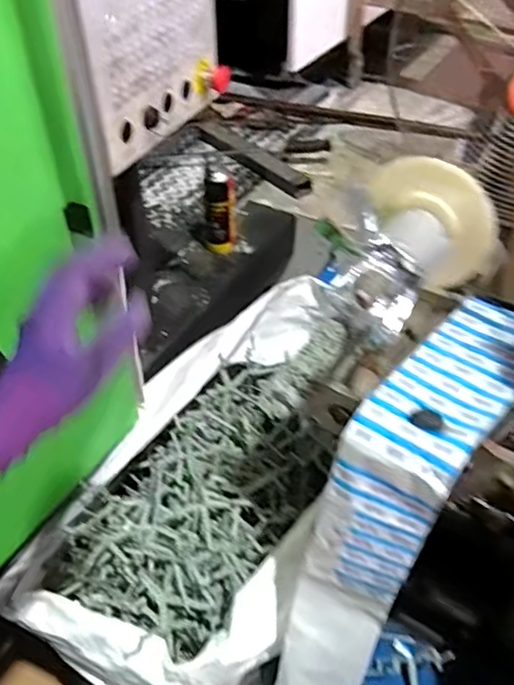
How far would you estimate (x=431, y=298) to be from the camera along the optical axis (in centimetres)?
75.0

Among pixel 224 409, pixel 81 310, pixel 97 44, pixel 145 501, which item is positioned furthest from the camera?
pixel 224 409

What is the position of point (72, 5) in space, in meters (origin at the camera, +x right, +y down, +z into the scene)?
(-0.193, -0.350, 0.632)

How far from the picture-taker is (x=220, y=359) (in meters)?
1.05

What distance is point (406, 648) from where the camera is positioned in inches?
35.03

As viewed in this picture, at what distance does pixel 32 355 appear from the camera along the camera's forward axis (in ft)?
1.38

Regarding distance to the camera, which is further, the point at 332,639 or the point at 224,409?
the point at 224,409

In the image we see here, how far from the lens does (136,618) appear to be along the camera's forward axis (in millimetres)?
871

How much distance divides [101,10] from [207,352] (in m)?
0.57

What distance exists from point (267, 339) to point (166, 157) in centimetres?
77.8

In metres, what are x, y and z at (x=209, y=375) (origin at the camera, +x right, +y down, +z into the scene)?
(-0.082, 0.057, 1.038)

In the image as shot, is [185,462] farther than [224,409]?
No

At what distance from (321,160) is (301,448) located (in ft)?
3.05

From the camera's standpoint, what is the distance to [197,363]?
1.06m

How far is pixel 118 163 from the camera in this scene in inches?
31.06

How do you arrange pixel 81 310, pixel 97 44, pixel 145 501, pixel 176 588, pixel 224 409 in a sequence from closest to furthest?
pixel 81 310
pixel 97 44
pixel 176 588
pixel 145 501
pixel 224 409

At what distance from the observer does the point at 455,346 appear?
2.222 feet

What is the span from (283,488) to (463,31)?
1.58 metres

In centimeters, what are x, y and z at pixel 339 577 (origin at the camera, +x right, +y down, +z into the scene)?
(9.7, 27.7, 70.1)

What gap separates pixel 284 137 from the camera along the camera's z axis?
5.840ft

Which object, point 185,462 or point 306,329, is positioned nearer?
point 185,462

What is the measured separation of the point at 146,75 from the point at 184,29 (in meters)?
0.11

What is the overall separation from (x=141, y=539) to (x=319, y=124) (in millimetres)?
1369
